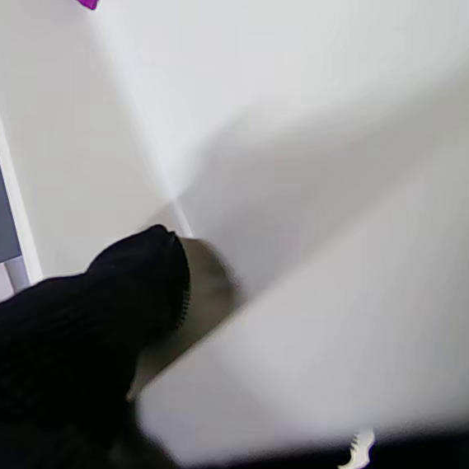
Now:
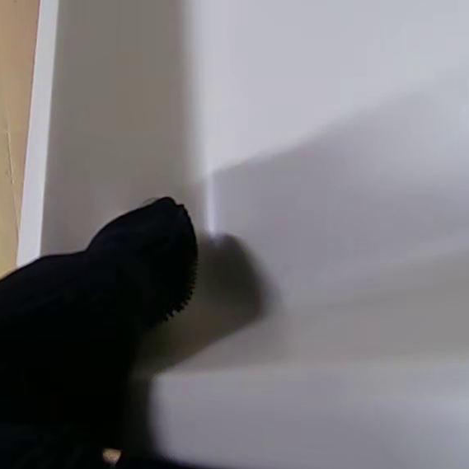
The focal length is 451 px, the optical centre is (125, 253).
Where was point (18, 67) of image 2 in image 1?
out of view
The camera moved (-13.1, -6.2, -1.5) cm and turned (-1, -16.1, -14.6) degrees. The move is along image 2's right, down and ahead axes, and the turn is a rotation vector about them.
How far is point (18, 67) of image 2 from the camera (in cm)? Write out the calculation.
Same point in image 1: out of view, so can't triangulate
Estimated depth ≈ 34.7 cm
